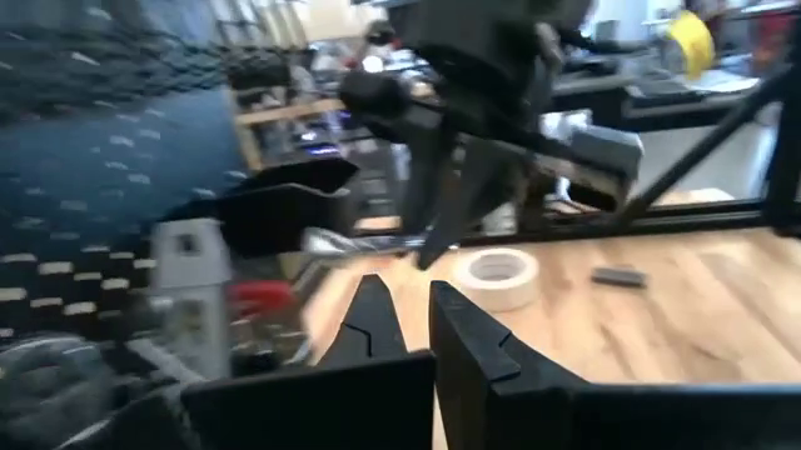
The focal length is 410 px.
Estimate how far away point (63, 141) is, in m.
0.215
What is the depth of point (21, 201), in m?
0.191
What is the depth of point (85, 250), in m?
0.219
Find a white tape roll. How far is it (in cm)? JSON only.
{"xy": [496, 273], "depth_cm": 59.7}
